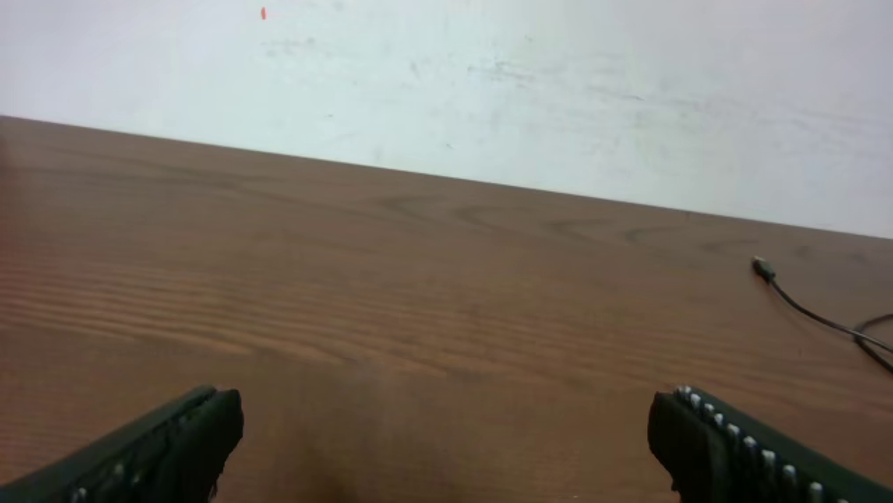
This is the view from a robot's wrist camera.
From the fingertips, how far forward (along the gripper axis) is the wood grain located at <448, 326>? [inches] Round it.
9 inches
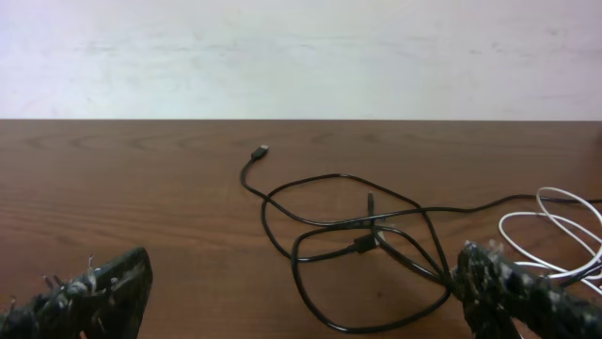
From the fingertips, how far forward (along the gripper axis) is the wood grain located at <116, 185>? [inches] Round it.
12 inches
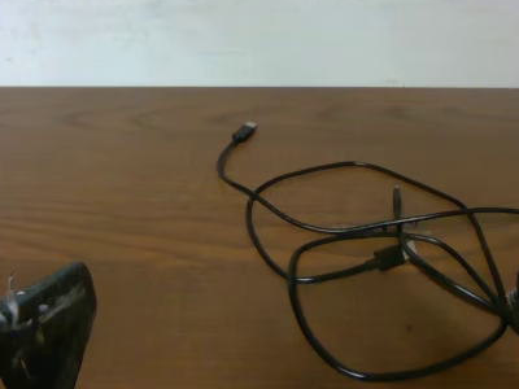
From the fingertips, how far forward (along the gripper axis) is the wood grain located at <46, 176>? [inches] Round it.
12 inches
